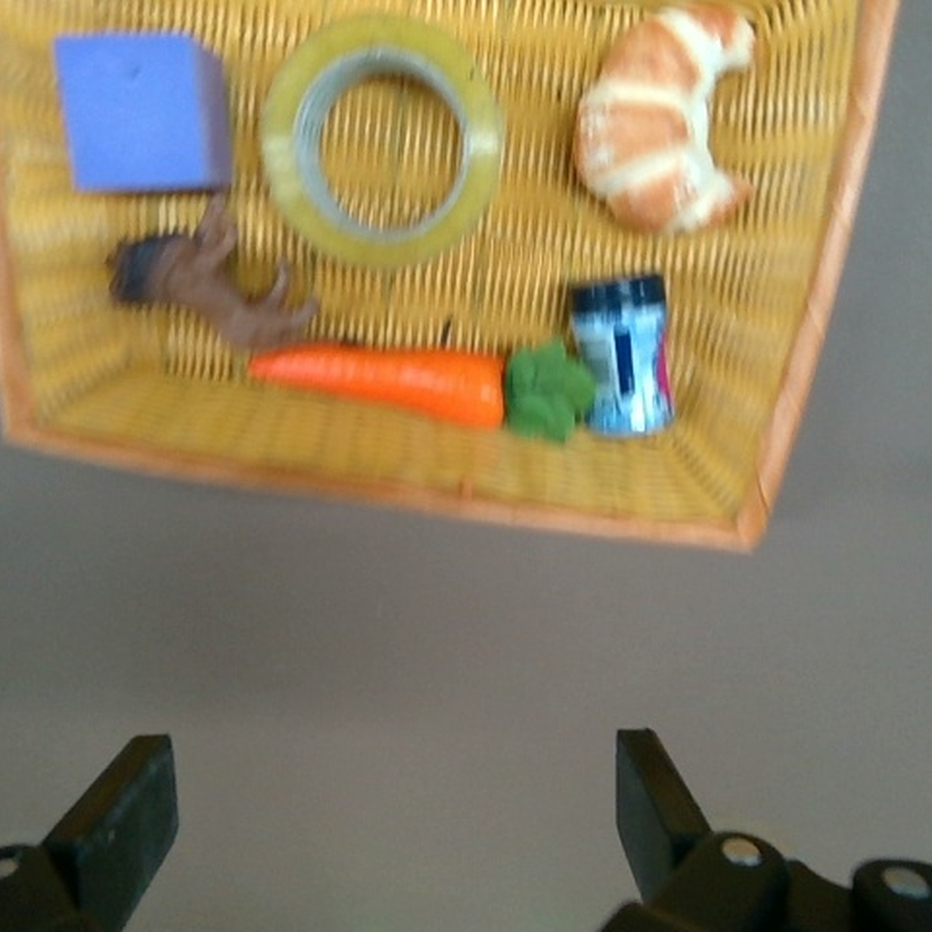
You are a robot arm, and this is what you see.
**Operator check: the yellow tray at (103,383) left or right of TCP? Reply in plain English.**
Left, no doubt.

**Distance of the yellow tray from the lens? Answer in cm. Reply in plain English.**
The camera is 41.0 centimetres from the yellow tray.

